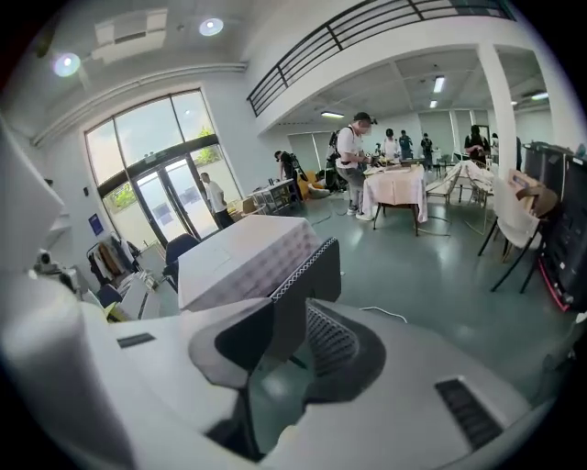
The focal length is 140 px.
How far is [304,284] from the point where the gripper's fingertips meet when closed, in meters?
0.209

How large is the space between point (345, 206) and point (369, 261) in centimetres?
175.0

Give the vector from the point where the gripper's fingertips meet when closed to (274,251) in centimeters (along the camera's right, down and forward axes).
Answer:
(-7.3, 3.2, 52.0)

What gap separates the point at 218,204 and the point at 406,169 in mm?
3297

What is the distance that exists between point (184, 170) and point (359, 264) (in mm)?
4521

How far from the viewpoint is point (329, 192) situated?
15.312 ft

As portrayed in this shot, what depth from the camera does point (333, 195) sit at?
4469mm

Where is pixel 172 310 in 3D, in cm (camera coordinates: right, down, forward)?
(-168.6, 109.5, 144.1)

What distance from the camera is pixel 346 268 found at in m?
1.312

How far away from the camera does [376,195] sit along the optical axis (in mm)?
1418

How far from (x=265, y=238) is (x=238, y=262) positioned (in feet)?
0.597

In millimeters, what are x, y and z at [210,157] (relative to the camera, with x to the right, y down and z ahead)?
(-2415, -2251, 3449)

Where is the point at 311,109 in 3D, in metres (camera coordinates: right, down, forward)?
(0.584, -3.748, 3.345)

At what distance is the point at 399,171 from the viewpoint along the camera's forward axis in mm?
1386

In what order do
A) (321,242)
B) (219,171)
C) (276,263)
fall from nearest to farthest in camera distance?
(276,263)
(321,242)
(219,171)

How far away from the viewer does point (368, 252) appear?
1390 millimetres

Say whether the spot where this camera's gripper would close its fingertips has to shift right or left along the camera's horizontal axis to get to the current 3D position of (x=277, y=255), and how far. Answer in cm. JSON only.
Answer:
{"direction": "left", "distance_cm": 6.2}

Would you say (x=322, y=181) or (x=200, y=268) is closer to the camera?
(x=200, y=268)

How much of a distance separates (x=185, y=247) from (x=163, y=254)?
2803 millimetres

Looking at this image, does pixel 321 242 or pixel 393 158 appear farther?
pixel 393 158

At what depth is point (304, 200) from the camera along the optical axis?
4.188 meters

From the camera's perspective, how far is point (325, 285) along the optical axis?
1.245 ft

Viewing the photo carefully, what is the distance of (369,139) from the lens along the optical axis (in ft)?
15.173

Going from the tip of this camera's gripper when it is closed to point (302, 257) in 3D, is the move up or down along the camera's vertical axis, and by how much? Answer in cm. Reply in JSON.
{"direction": "down", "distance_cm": 8.4}

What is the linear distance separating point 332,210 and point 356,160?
1243 millimetres

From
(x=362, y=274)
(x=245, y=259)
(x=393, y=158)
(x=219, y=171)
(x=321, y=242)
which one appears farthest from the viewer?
(x=219, y=171)

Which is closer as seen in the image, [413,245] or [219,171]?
[413,245]
